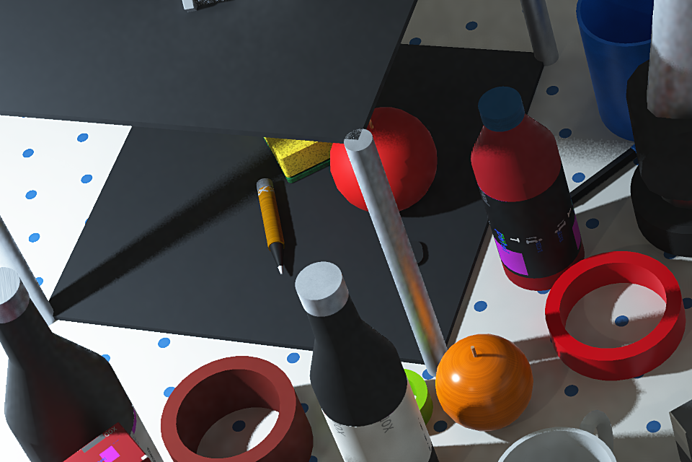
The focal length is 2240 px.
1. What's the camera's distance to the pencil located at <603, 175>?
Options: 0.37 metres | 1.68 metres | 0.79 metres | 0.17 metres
1.68 metres
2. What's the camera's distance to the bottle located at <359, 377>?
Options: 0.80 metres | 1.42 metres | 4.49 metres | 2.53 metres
1.42 metres
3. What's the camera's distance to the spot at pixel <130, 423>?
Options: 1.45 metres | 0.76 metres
1.45 metres
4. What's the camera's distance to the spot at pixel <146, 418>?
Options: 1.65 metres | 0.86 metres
1.65 metres
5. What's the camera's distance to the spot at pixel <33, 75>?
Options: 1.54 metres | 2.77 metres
1.54 metres
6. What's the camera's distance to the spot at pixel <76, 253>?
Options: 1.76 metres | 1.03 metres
1.76 metres
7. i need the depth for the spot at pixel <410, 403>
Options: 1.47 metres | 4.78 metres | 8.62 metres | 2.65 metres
1.47 metres
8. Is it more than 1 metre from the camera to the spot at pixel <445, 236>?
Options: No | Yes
Yes
